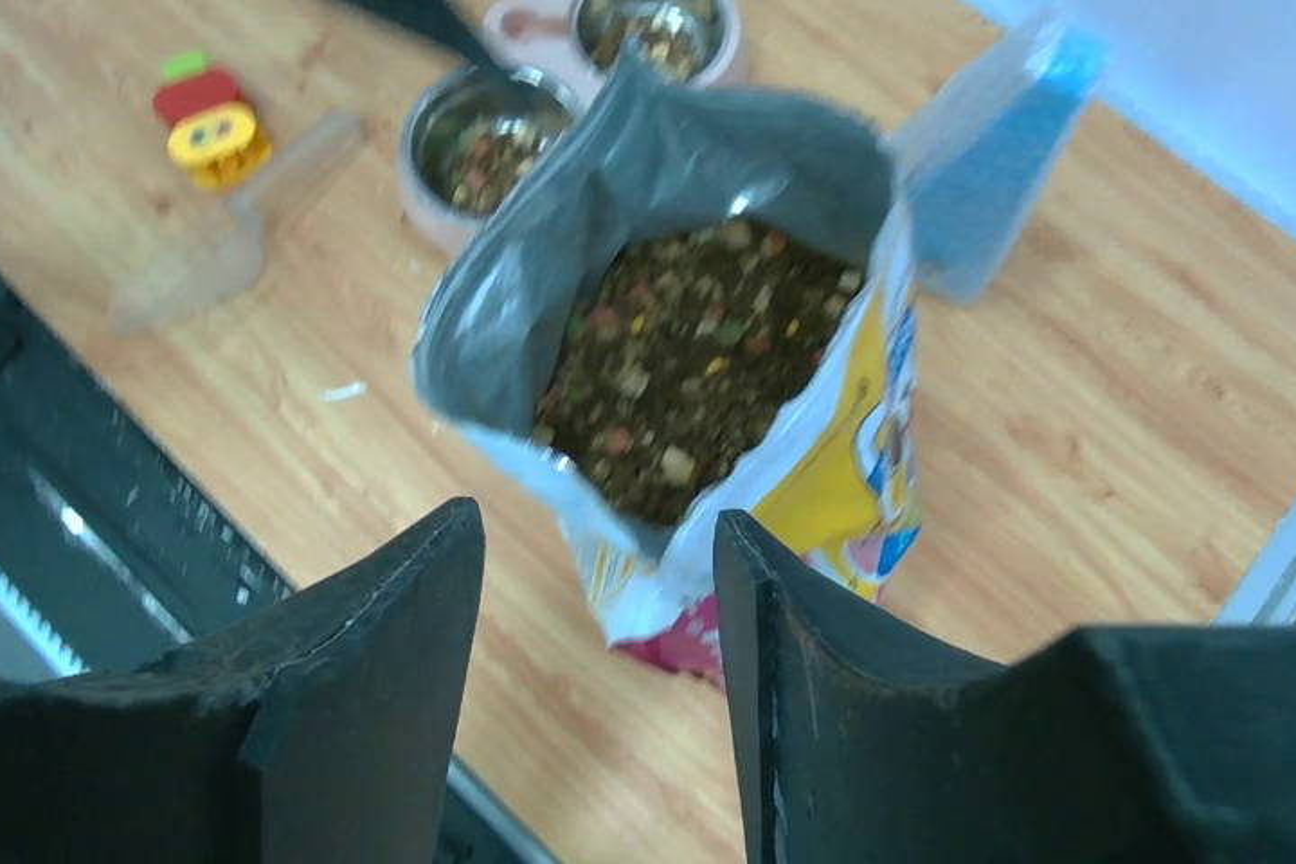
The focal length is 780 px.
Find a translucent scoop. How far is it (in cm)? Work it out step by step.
Pixel: (186, 283)
Opposite edges: (137, 330), (362, 133)
Size in the image = √((362 − 137)² + (330 − 133)²) = 299 px
Physical size ≈ 22.1 cm
Distance from the camera = focal length × physical size ÷ size in the image = 780 × 22.1 ÷ 299 = 57.7 cm
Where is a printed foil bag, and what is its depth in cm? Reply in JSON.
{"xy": [679, 157], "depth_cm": 33.7}
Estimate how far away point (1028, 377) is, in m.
0.565
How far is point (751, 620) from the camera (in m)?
0.097
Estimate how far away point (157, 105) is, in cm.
56.3
